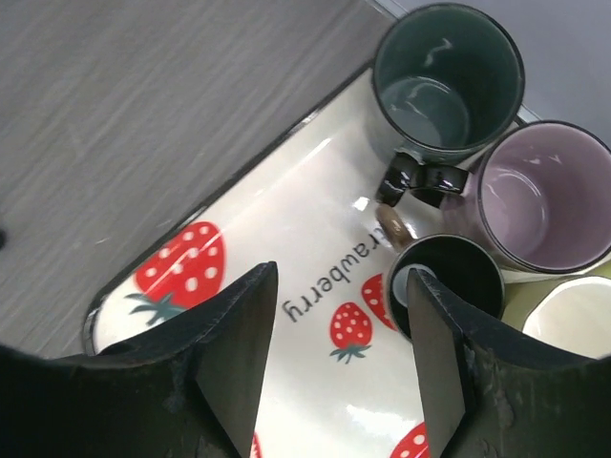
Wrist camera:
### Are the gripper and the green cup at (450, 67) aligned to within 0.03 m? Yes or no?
no

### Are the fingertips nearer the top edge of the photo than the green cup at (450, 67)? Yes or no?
no

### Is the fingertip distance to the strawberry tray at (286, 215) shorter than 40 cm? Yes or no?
yes

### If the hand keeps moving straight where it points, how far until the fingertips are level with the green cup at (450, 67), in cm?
19.5

